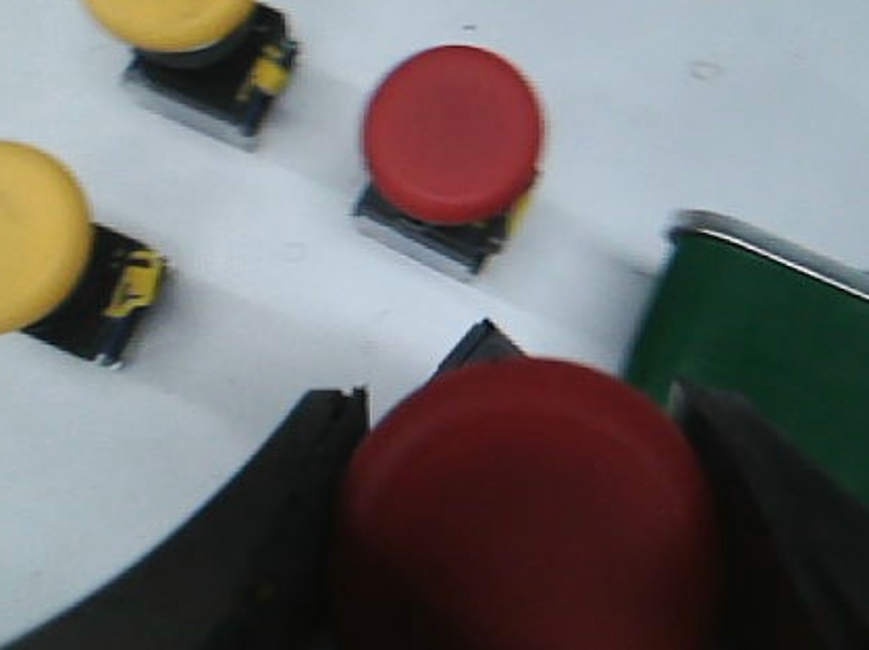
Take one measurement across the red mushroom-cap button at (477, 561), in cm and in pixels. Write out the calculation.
Actual span ≈ 3.6 cm
Opposite edges: (333, 561), (716, 561)
Span in pixels = 716 - 333 = 383 px
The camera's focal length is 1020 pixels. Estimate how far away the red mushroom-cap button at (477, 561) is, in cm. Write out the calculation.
Depth = focal length × actual span / span in pixels = 1020 × 3.6 / 383 = 9.6 cm
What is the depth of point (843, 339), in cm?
21.2
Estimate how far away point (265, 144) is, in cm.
28.0
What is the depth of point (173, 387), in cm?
26.4
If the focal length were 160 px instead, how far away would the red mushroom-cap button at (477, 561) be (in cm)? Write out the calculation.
Depth = focal length × actual span / span in pixels = 160 × 3.6 / 383 = 1.5 cm
